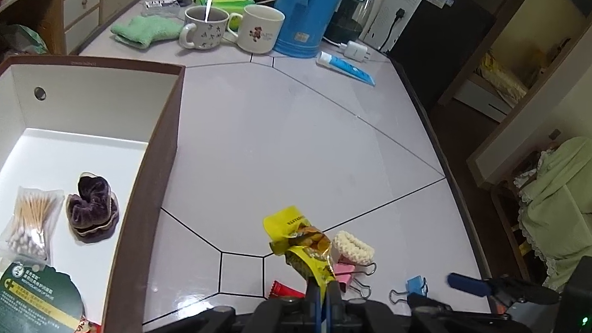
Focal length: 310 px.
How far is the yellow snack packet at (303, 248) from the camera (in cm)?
16.5
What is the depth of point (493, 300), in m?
0.414
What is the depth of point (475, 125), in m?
2.861
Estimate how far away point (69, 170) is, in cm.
26.2
